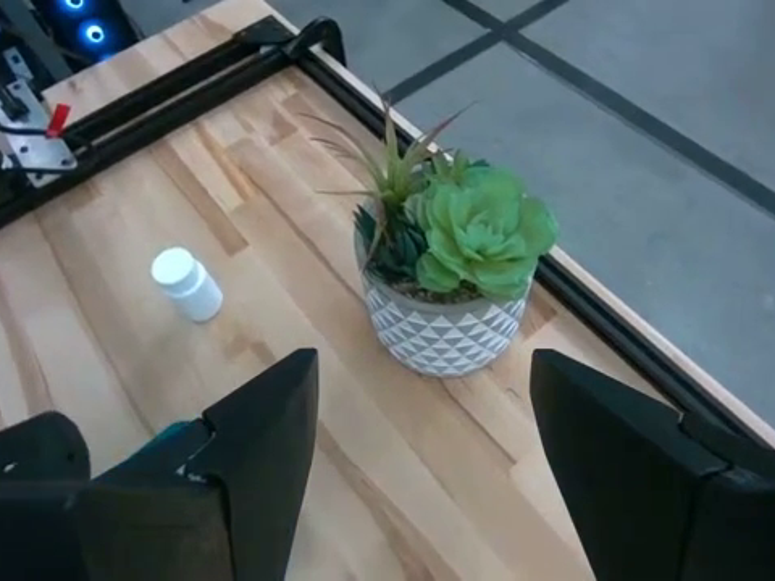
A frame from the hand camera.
(1) How far must you still advance to be level with the plant pot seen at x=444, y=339, in mm? Answer in JSON.
Solution: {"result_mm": 241}
(2) The plant pot is to the right of the end effector, true? Answer in JSON.
Solution: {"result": true}
